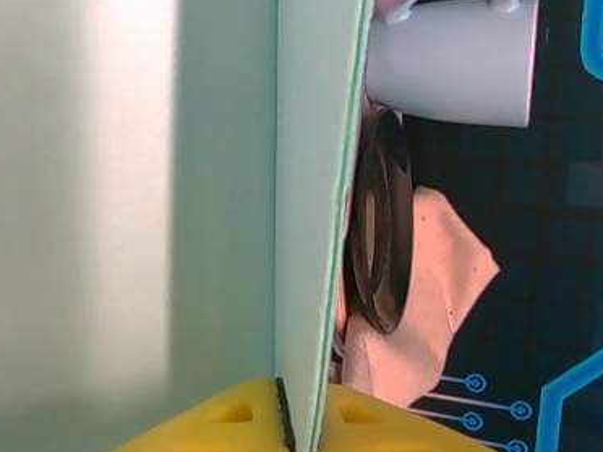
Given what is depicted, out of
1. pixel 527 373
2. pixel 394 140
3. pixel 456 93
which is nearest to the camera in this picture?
pixel 456 93

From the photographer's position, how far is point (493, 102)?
0.387 metres

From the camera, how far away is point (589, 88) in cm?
47.0

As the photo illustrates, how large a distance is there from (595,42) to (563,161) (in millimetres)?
91

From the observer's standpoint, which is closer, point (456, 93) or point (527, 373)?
point (456, 93)

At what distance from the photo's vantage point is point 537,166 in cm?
49.6

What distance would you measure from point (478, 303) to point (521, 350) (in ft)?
0.170

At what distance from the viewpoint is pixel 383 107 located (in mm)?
428

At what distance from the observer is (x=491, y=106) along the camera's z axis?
1.274 feet

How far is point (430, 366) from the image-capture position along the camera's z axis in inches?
18.60

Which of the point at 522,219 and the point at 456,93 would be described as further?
the point at 522,219

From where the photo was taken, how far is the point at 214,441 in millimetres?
73

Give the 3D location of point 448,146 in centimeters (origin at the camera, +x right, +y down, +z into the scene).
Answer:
(11.9, -6.5, 51.3)

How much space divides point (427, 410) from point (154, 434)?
541 mm

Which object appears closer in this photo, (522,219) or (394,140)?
(394,140)

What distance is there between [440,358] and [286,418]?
429mm

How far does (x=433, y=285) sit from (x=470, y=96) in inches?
6.86

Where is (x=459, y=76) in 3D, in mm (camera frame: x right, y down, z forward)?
(97, -92, 385)

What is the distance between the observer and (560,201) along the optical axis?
0.498 meters

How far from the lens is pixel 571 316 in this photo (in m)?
0.519

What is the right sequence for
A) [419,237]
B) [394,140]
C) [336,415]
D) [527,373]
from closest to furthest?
[336,415] < [394,140] < [419,237] < [527,373]

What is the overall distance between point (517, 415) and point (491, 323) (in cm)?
8.5

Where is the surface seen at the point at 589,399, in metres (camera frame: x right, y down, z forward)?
(0.236, 0.142, 0.531)
